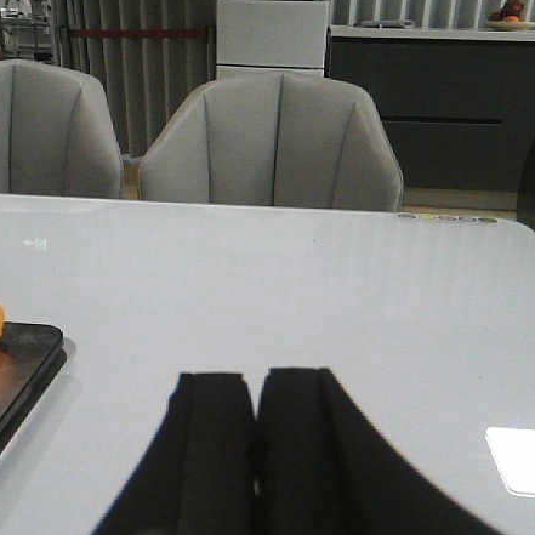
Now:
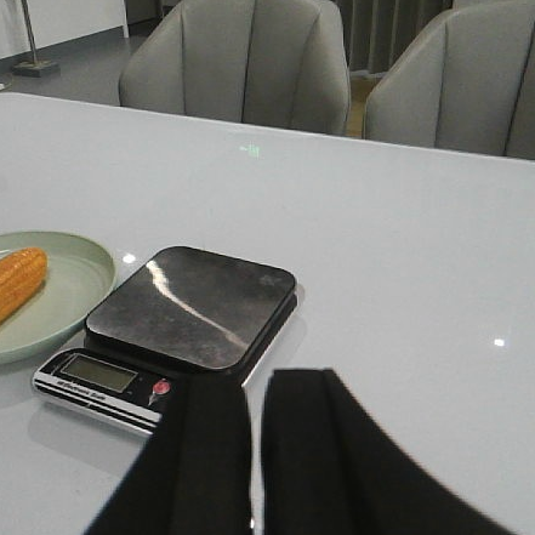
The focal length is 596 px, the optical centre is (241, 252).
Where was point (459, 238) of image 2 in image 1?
[235, 277]
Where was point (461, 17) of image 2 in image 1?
[217, 89]
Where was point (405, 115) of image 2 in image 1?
[178, 180]
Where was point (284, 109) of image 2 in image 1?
[56, 182]
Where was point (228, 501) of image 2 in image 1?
on the gripper
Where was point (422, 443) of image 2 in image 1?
hidden
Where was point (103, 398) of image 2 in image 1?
out of view
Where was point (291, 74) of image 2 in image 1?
[60, 146]
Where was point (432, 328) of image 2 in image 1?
[216, 363]
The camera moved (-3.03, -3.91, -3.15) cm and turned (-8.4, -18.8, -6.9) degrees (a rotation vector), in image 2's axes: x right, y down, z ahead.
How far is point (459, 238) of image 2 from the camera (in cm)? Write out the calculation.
Match in image 1: (235, 277)
Lens distortion: small
Without the rotation = (235, 277) rotated by (8.4, 18.8, 6.9) degrees = (440, 199)
Parallax in y = 199 - 238 = -39 px
Pixels from centre = 199 - 252 = -53 px
Depth = (focal length × move down - pixels from centre × move ahead) / parallax = (596 × (-3.91) - (-53) × (-3.15)) / (-39) = (-2330.36 - 166.95) / (-39) = -2497.31 / (-39) = 64.0 cm
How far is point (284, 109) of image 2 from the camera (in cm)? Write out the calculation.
Match in image 1: (56, 182)
Lens distortion: small
Without the rotation = (56, 182) rotated by (8.4, 18.8, 6.9) degrees = (269, 86)
Parallax in y = 86 - 109 = -23 px
Pixels from centre = 86 - 252 = -166 px
Depth = (focal length × move down - pixels from centre × move ahead) / parallax = (596 × (-3.91) - (-166) × (-3.15)) / (-23) = (-2330.36 - 522.9) / (-23) = -2853.26 / (-23) = 124.1 cm
